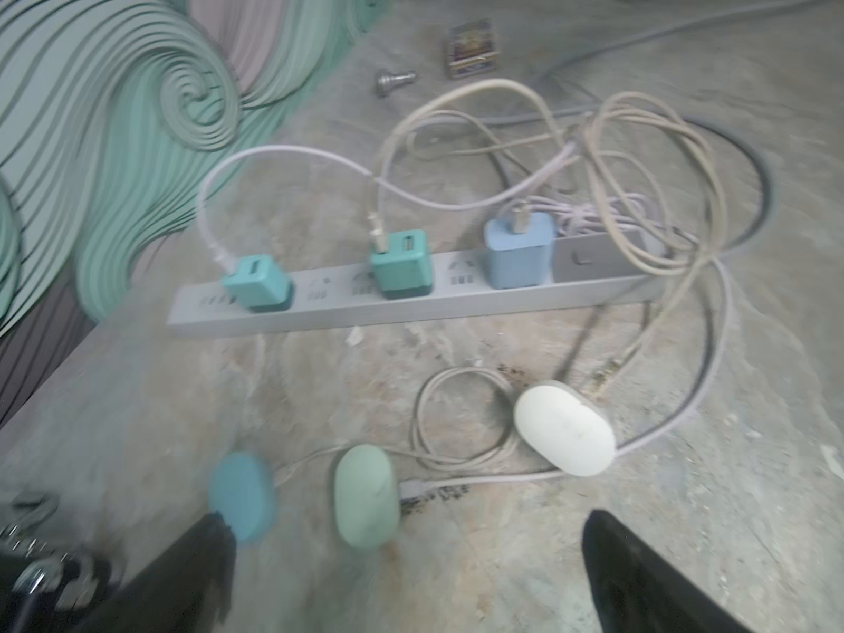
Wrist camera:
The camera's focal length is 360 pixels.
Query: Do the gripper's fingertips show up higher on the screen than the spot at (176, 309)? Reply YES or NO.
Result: NO.
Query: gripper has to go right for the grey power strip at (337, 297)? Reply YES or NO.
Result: NO
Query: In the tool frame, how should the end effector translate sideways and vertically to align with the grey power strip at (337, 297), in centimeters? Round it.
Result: The gripper should go 6 cm left and 3 cm down.
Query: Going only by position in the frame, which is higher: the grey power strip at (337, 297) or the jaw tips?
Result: In the frame, the grey power strip at (337, 297) appears higher than the jaw tips.
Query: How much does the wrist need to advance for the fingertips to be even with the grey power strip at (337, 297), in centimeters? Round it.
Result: 22 cm from the fingertips.
